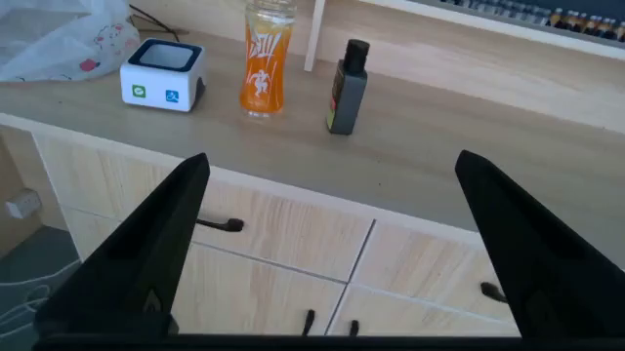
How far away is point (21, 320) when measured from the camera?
1049 millimetres

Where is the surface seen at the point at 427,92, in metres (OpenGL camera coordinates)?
(0.258, 0.186, -0.717)

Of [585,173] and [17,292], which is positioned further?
[17,292]

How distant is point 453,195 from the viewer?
0.435 metres

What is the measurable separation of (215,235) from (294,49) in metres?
0.503

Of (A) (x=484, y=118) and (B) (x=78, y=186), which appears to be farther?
(A) (x=484, y=118)

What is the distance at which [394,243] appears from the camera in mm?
420

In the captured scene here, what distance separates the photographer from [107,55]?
1.702ft

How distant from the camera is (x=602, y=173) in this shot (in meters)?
0.580

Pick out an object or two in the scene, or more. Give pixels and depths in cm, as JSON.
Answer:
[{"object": "drawer fronts", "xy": [292, 253], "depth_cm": 45.0}]

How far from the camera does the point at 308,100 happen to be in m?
0.578

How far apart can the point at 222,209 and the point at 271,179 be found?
0.279 ft

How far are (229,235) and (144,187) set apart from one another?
5.06 inches

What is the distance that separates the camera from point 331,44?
72.7 cm

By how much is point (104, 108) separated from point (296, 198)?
0.299m

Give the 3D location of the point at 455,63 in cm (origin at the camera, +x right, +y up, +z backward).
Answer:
(31.9, 24.8, -71.1)

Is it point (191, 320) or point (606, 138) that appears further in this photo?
point (606, 138)

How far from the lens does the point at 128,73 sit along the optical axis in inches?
17.00
